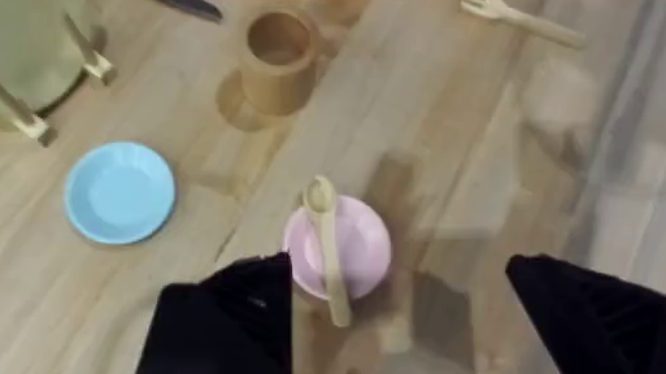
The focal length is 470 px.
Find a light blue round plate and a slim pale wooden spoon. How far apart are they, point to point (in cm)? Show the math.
Light blue round plate: pixel (118, 191), depth ≈ 35.4 cm
Slim pale wooden spoon: pixel (326, 249), depth ≈ 34.3 cm
Difference in the image plane ≈ 16.1 cm
Depth difference = 35.4 − 34.3 = 1.1 cm
Straight-line distance = √(difference in the image plane² + depth difference²) = √(16.1² + 1.1²) = 16.1 cm
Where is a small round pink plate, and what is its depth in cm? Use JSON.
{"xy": [362, 239], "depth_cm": 35.2}
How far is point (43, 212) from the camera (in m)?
0.35
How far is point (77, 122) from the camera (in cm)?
37.1
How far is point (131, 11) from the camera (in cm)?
39.8
